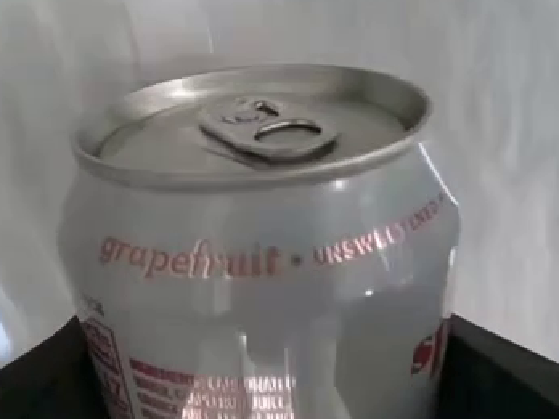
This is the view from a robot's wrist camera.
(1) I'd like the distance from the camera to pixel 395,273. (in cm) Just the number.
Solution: 7.9
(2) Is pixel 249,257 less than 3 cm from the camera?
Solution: Nope.
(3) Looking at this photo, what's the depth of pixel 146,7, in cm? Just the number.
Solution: 12.3
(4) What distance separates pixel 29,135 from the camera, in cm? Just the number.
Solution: 13.3
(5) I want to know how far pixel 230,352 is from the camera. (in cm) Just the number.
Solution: 7.3
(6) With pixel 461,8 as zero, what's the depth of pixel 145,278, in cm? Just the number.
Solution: -5.5
